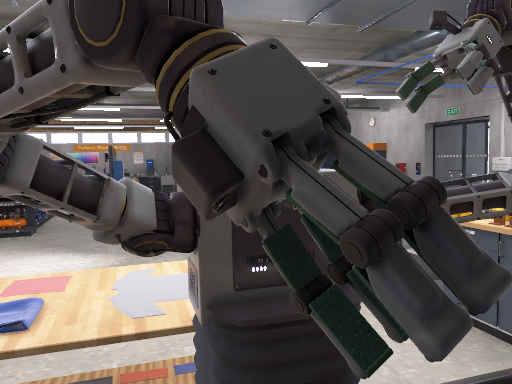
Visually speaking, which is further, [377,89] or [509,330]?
[377,89]

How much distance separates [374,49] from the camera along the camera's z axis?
21.087 feet

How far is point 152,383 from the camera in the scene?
2202mm

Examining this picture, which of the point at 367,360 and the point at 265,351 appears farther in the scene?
the point at 265,351

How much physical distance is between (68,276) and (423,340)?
7.667 feet

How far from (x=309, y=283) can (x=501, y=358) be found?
3378 mm

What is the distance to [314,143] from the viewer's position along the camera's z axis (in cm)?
19.9

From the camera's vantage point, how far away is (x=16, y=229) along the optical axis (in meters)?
8.288

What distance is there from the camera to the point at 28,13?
0.289m

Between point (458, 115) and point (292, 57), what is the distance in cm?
1000.5

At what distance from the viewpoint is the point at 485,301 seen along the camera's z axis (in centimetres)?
16.2

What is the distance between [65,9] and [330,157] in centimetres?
1491.3

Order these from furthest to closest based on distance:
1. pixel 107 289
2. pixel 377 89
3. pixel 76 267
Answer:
pixel 377 89
pixel 76 267
pixel 107 289

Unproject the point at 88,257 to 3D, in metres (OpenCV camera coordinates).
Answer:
(-2.574, 1.007, 6.342)

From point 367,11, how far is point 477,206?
3.165 m

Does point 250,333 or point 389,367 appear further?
point 389,367

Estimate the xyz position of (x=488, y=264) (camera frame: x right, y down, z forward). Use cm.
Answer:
(9.6, 3.0, 17.1)

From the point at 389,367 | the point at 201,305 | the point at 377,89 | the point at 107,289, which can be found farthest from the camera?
the point at 377,89

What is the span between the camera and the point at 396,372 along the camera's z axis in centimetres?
276.7

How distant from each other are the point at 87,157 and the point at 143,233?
16168mm

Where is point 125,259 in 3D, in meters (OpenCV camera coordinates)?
(-1.946, 1.007, 6.154)

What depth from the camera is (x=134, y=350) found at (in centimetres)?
318.3

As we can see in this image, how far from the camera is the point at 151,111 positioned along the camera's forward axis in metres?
13.751
